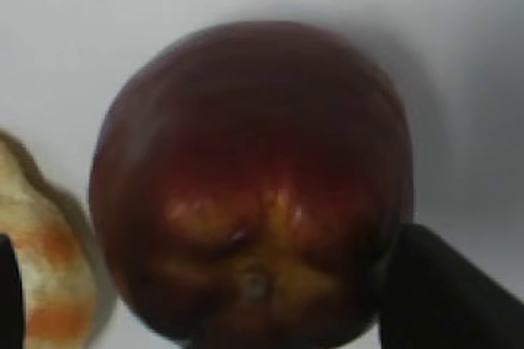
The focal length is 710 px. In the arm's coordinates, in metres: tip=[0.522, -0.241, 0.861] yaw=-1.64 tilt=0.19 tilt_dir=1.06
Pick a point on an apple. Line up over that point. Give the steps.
Apple: at (252, 194)
Where the gripper would land: (207, 280)
Offset right in the image ≈ 0.007 m
Offset up in the image ≈ 0.016 m
Image right, in the arm's axes = (cos(yaw), sin(yaw)) = (cos(-1.64), sin(-1.64)) = (-0.069, -0.998)
Image up, in the arm's axes = (-sin(yaw), cos(yaw)) = (0.998, -0.069)
Move = offset right · image right + offset up · image up = 0.007 · (-0.069, -0.998) + 0.016 · (0.998, -0.069) = (0.015, -0.008) m
New position = tip + move = (0.522, -0.241) + (0.015, -0.008) = (0.537, -0.249) m
Distance to move = √(0.015² + (-0.008)²) = 0.017 m
Lined up before the move (within 0.02 m)? 0.017 < 0.02, so yes
